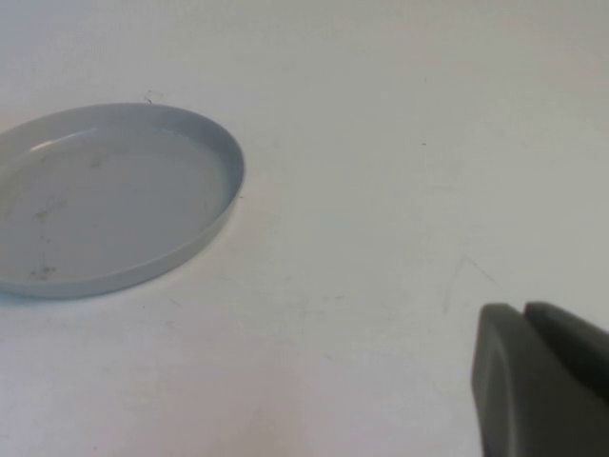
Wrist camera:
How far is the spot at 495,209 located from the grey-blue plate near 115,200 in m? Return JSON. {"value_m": 0.243}
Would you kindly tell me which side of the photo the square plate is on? The plate is actually round rather than square, and it is on the left side of the photo.
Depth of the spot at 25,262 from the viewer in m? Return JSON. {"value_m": 0.326}
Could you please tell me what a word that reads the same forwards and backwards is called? A palindrome
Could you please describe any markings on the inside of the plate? The inside of the plate has a few faint, darker smudges.
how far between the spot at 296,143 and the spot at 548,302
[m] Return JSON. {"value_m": 0.207}
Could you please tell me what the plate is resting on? On a whitish, flat surface
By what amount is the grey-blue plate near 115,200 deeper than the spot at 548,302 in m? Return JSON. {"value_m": 0.060}
